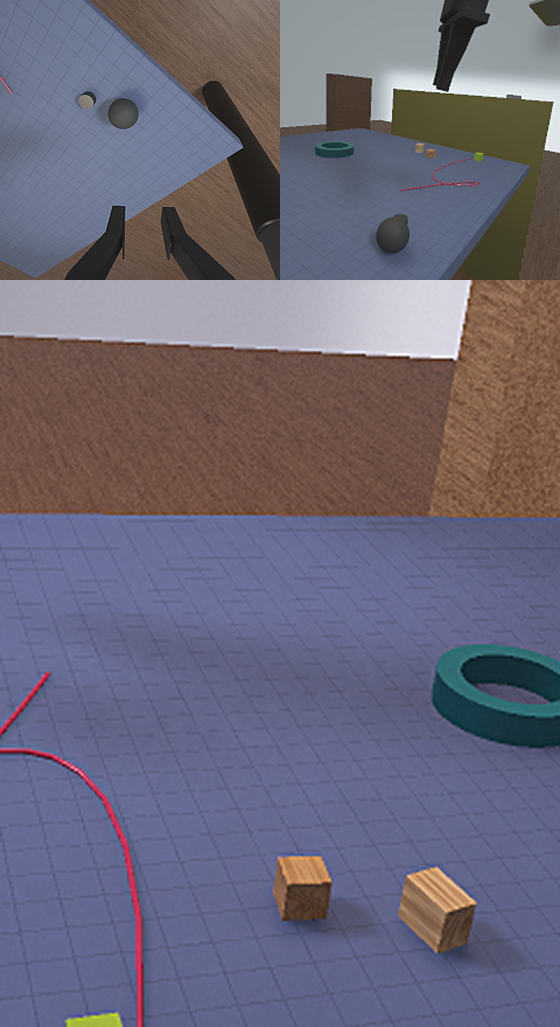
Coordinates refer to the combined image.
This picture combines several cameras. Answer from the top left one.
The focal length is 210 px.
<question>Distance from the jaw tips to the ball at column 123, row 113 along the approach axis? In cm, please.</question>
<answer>roughly 17.4 cm</answer>
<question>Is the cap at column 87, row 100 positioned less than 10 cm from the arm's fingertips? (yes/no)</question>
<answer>no</answer>
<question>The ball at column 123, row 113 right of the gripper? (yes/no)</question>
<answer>no</answer>
